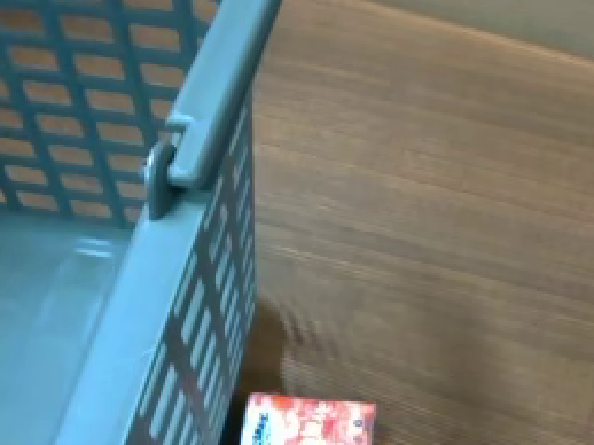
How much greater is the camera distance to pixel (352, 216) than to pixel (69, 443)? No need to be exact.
0.37m
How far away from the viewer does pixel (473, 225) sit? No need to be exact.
0.52m
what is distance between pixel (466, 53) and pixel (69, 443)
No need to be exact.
0.53m
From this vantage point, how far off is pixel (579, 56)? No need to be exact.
0.62m
